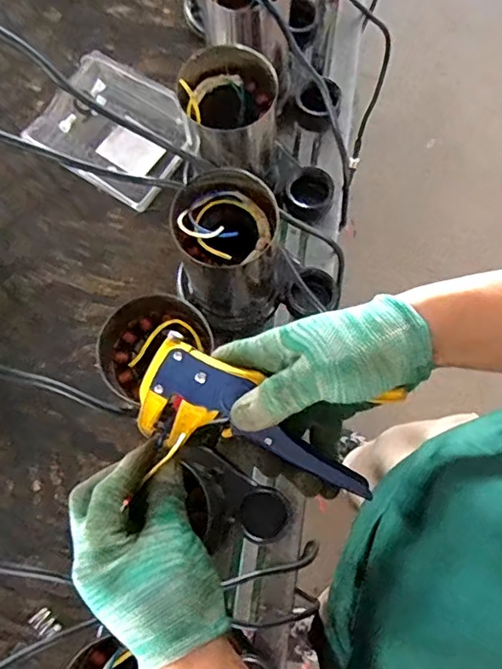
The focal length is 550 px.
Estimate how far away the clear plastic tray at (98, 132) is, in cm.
66.5
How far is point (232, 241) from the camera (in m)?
0.503
